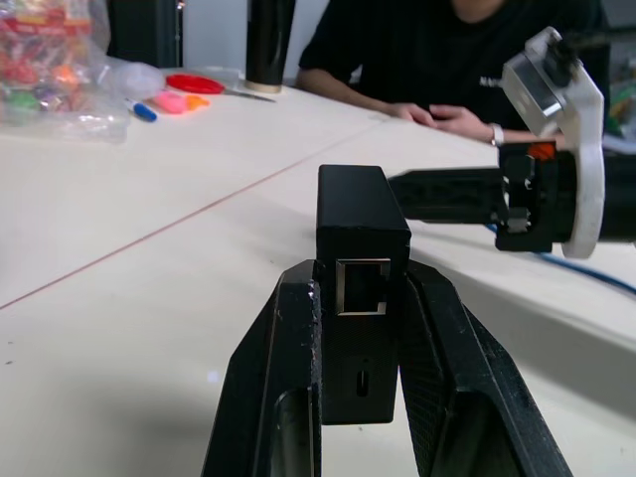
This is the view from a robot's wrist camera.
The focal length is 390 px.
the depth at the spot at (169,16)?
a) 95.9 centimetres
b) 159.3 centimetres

a

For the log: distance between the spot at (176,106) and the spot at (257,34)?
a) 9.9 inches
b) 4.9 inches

a

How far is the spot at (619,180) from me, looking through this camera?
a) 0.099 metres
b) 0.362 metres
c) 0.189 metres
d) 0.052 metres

c

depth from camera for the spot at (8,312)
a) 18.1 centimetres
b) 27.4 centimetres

a

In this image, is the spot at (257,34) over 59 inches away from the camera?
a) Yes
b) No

b

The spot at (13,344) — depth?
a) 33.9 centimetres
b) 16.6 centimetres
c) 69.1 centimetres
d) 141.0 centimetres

b

